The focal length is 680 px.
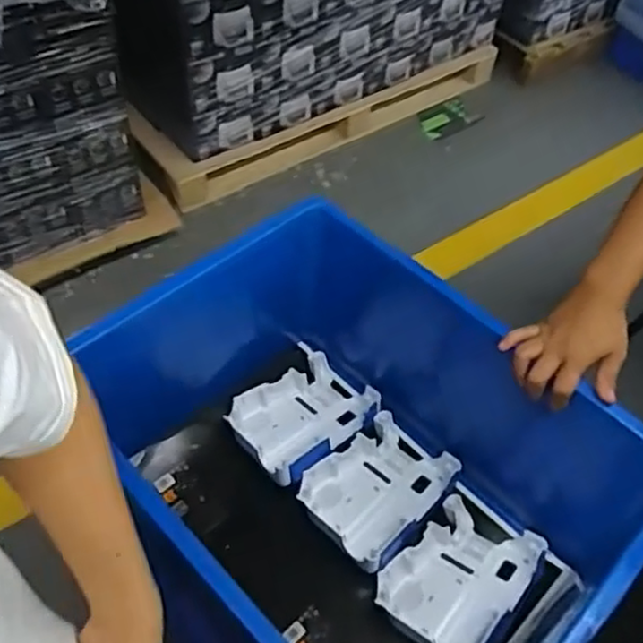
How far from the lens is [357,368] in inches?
43.05

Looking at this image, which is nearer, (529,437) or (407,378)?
(529,437)

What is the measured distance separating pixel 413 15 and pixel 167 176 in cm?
84.1

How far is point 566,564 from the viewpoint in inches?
34.98

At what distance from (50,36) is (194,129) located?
53.7 centimetres

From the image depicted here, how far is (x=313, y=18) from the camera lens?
5.415 feet

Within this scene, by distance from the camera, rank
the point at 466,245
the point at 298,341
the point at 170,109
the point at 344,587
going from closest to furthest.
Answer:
the point at 344,587 < the point at 298,341 < the point at 170,109 < the point at 466,245

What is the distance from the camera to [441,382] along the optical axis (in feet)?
3.379

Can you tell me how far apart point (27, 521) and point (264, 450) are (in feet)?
1.710

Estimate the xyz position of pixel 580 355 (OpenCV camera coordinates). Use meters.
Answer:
(0.272, 0.035, 0.714)

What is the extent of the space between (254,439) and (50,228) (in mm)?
738

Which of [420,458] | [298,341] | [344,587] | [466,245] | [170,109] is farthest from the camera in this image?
[466,245]

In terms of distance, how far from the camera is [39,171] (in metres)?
1.280

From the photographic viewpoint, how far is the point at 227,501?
36.59 inches

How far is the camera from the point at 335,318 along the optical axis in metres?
1.075

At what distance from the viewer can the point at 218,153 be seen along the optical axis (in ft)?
5.703

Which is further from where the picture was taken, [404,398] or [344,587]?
[404,398]

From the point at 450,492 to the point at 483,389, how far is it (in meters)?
0.164

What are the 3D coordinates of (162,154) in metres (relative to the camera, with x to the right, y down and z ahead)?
(-0.375, -0.394, 1.585)

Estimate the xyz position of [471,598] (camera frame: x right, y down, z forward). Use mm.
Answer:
(187, 345, 849)

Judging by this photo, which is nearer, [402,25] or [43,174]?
[43,174]

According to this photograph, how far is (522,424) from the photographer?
962 millimetres

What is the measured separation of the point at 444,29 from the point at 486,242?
707mm
